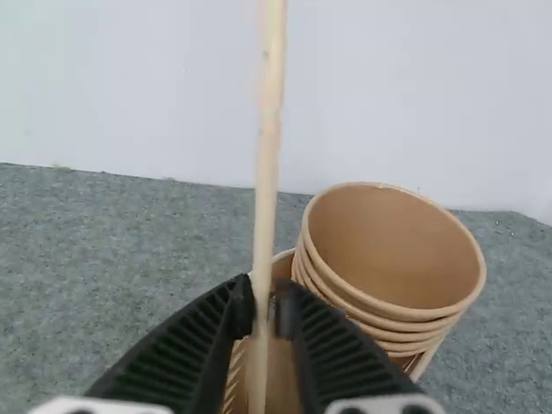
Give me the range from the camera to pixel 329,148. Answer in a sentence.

It's about 47.0 cm away.

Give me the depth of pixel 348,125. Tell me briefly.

Close to 45.4 cm.

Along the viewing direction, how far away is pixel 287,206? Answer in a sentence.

Its depth is about 46.5 cm.

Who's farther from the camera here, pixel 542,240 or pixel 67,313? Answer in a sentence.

Pixel 542,240 is the farther one.

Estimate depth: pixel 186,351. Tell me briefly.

9.0 cm.

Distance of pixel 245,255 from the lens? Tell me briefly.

Looks like 39.4 cm.

